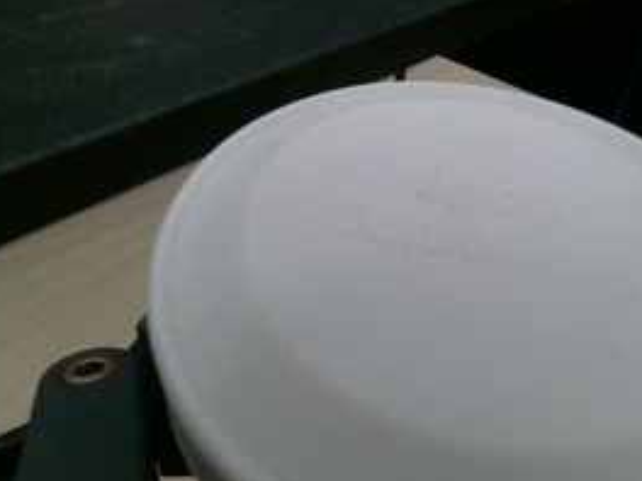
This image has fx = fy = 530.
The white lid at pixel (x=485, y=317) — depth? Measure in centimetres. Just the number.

7.1

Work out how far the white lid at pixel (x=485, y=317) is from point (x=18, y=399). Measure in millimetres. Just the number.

292

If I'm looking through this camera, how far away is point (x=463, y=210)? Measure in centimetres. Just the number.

8.5

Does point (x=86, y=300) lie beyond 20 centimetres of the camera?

Yes

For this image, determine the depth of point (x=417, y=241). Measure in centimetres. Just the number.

8.0

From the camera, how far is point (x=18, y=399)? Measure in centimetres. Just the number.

28.9

